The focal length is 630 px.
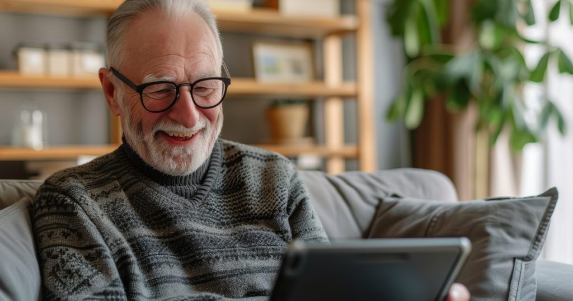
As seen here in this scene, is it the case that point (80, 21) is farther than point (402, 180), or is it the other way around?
point (80, 21)

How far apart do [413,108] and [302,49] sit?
0.84 m

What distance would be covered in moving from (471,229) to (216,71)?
71cm

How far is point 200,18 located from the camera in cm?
145

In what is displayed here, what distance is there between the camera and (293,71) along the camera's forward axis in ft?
11.4

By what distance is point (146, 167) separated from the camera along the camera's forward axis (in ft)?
4.59

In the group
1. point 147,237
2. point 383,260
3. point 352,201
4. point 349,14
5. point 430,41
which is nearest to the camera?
point 383,260

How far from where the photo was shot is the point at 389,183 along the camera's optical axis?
6.21ft

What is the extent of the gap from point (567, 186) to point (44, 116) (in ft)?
8.36

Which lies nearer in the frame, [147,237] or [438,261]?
[438,261]

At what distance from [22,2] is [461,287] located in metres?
2.47

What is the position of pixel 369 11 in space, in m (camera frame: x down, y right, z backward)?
(-0.77, 0.46, -3.51)

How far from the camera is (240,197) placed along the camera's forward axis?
57.7 inches

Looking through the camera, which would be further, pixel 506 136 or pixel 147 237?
pixel 506 136

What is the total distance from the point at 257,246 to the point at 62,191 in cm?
43

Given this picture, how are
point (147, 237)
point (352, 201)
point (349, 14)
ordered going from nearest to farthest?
point (147, 237) < point (352, 201) < point (349, 14)

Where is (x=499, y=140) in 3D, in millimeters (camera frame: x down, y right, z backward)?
(-53, 1091, -3232)

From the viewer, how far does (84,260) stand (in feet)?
3.88

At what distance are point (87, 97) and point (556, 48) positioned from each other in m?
2.21

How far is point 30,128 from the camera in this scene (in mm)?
2945

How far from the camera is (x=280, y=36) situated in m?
3.62

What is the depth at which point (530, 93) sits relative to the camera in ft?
10.2

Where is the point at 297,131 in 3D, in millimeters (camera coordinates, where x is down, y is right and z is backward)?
(-100, 61, -3365)
